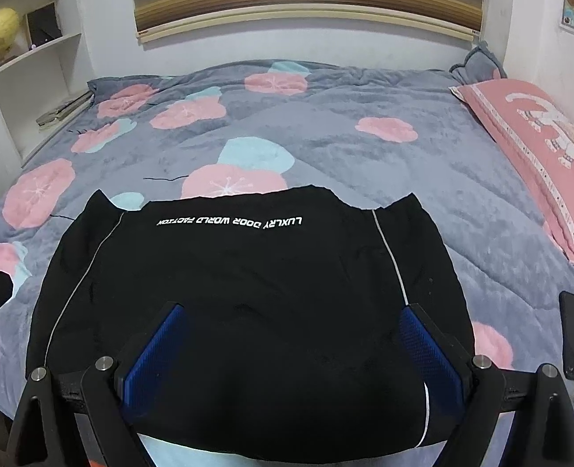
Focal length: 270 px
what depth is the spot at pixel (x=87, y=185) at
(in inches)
18.5in

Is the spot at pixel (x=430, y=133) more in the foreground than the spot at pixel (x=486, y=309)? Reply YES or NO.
NO

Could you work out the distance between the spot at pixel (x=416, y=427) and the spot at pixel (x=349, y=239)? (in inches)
7.4in

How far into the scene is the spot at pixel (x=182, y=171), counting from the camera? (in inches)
19.1in

